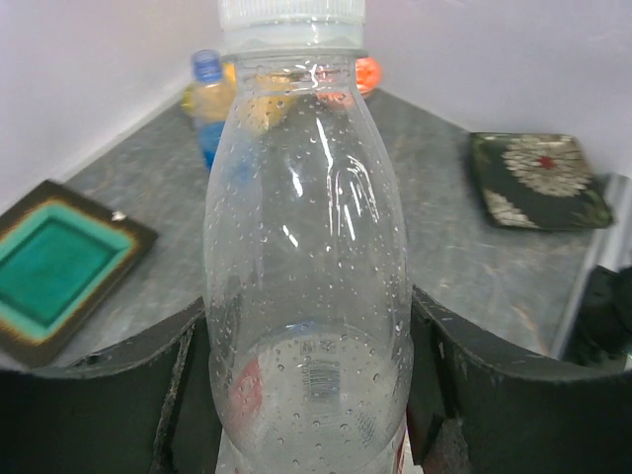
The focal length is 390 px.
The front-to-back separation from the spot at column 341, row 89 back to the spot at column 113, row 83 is 0.524 m.
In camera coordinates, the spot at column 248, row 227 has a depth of 0.082 m.
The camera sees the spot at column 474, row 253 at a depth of 0.555 m.
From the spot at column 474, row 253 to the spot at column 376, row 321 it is 0.511 m.
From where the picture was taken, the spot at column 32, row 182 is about 0.572 m away.
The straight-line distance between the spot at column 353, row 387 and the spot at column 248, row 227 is 0.042 m.
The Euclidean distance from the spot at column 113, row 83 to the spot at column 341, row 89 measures 0.658 m.
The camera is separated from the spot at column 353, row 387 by 0.086 m.
